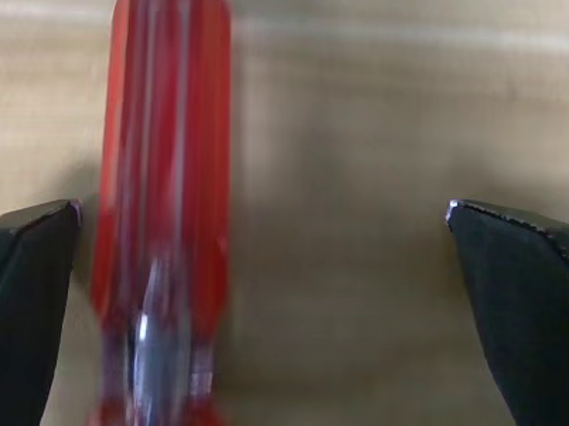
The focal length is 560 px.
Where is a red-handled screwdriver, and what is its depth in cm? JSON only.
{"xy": [160, 186], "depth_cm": 8.9}
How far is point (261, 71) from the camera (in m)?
0.12
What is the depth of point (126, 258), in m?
0.09
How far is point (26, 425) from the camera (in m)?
0.08
